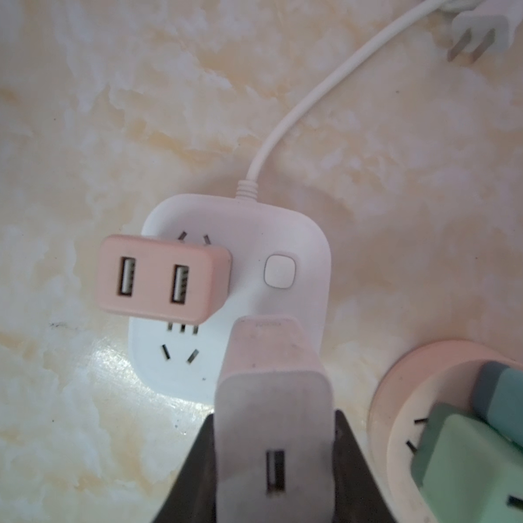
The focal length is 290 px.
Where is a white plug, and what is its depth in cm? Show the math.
Pixel: (274, 400)
Endpoints: (214, 421), (334, 420)
Size in the image = √((334 − 214)² + (421 − 420)²) = 120 px
True size ≈ 3.1 cm
Depth = focal length × true size / size in the image = 290 × 3.1 / 120 = 7.5 cm
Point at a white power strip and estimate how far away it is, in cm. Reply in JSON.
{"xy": [175, 353], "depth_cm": 14.7}
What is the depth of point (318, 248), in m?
0.147
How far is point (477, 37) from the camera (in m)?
0.161
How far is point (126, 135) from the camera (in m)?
0.172
